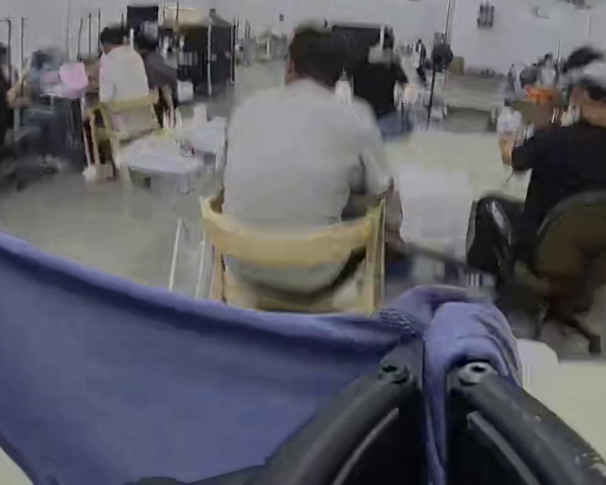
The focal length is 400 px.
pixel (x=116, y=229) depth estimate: 252.4 cm
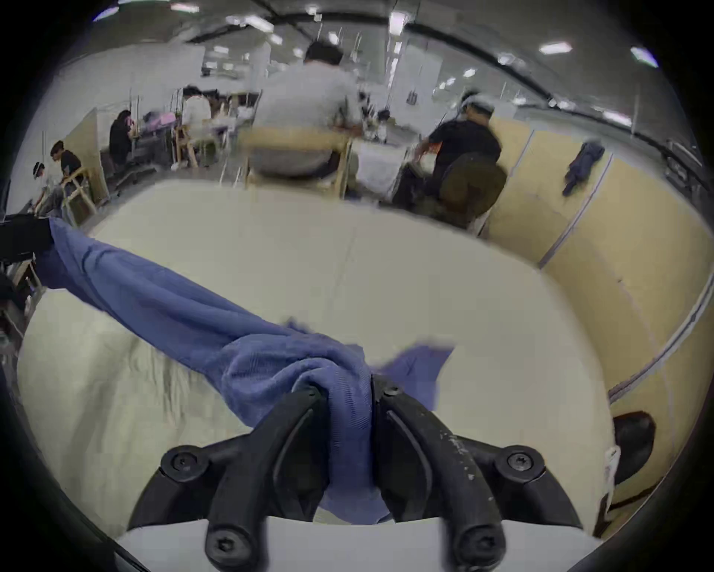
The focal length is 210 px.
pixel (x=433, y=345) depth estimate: 32.7 cm
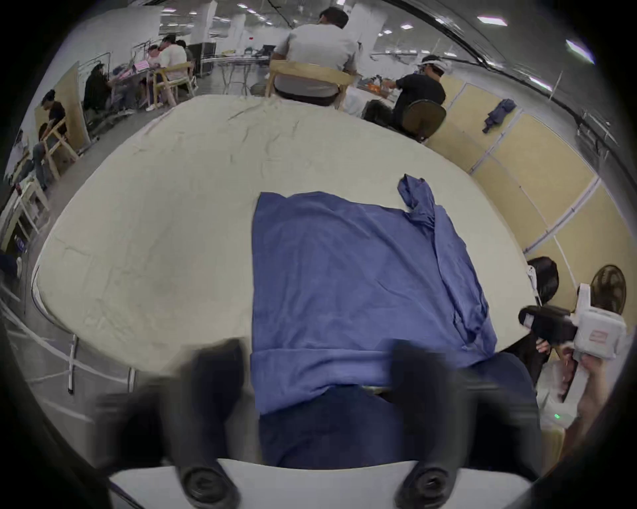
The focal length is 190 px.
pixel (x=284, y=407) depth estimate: 17.5 cm
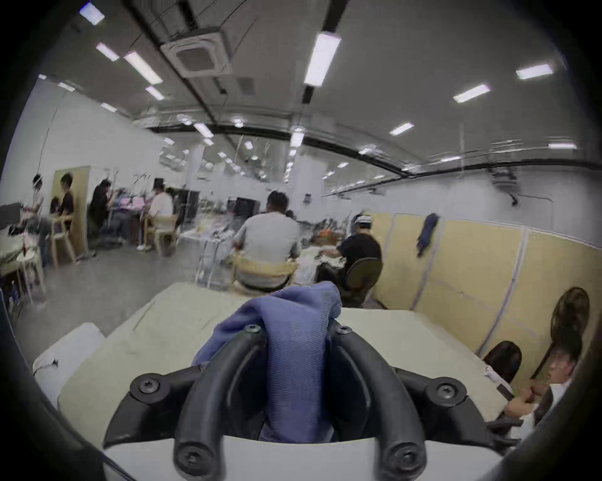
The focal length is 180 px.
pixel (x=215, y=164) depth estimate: 626.8 cm
